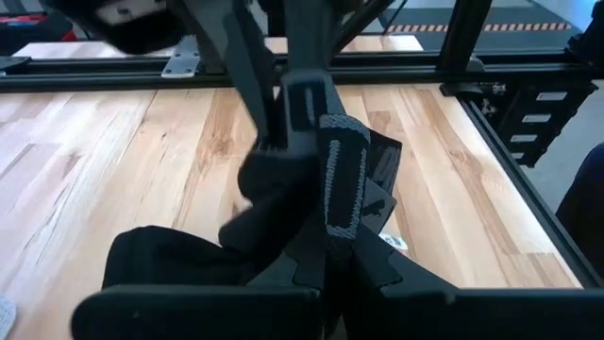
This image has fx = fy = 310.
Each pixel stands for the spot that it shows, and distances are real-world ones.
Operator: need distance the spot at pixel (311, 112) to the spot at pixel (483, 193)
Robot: 29.2 cm.
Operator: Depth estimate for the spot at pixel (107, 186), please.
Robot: 34.1 cm.
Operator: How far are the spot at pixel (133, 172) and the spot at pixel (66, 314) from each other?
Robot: 16.0 cm.
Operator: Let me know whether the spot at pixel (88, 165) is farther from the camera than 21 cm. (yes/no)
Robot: Yes.
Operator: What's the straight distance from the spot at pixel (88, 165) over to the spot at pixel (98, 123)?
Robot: 8.7 cm.
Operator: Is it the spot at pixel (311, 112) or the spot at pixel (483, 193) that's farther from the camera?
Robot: The spot at pixel (483, 193).
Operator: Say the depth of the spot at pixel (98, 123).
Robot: 42.1 cm.
